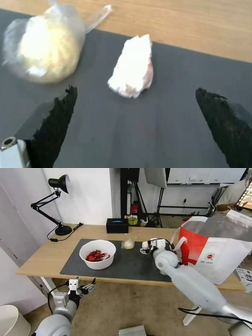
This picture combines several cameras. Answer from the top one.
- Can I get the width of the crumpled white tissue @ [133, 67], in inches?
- Roughly 2.1 inches.
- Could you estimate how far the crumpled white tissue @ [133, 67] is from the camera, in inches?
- Roughly 8.2 inches.
